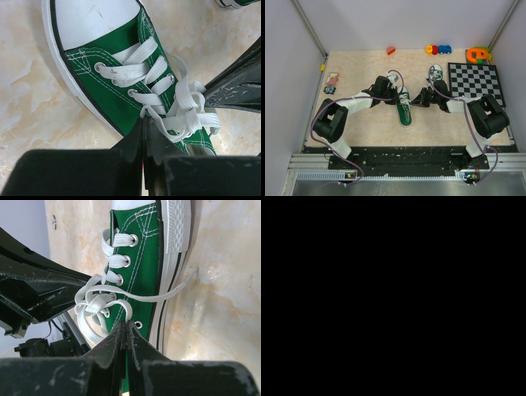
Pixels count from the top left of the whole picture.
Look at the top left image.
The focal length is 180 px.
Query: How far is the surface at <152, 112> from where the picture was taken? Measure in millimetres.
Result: ~138 millimetres.
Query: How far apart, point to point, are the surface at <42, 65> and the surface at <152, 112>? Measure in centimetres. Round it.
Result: ~10 centimetres.
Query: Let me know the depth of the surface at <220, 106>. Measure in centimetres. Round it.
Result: ~15 centimetres.
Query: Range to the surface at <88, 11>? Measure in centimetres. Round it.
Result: ~13 centimetres.
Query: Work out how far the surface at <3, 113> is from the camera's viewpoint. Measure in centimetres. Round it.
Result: ~15 centimetres.
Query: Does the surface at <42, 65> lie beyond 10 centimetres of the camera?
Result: Yes.
